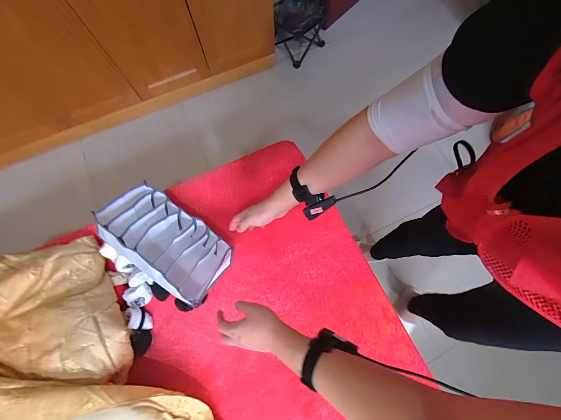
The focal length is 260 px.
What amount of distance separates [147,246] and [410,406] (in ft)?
2.38

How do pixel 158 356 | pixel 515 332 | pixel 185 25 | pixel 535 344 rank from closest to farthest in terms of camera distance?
pixel 535 344 < pixel 515 332 < pixel 158 356 < pixel 185 25

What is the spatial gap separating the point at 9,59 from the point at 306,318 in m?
1.55

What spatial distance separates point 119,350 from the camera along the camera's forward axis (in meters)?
0.66

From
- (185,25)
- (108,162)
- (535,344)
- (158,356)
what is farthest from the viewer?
(108,162)

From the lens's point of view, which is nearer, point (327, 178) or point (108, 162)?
point (327, 178)

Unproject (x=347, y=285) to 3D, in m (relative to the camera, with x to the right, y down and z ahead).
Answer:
(0.203, 0.229, 0.784)

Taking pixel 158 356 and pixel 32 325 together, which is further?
pixel 158 356

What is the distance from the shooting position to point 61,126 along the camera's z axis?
142.2 centimetres

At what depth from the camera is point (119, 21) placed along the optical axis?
3.624 ft

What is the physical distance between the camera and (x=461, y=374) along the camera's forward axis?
109.5cm

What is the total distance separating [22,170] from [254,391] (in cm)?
163.8

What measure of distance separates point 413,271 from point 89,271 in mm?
1316

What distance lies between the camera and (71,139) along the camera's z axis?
1.52m

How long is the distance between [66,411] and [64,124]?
1.44 metres

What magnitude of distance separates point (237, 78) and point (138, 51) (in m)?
0.55

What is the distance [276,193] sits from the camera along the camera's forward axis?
0.54 metres

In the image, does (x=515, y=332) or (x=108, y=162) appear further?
(x=108, y=162)

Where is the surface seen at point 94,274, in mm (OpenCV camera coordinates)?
(-531, 184, 746)

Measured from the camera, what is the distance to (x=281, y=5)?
1578mm

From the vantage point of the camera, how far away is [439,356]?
114.4 centimetres

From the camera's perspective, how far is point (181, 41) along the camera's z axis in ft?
4.49

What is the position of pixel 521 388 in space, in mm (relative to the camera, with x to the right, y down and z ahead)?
(955, 705, 1019)
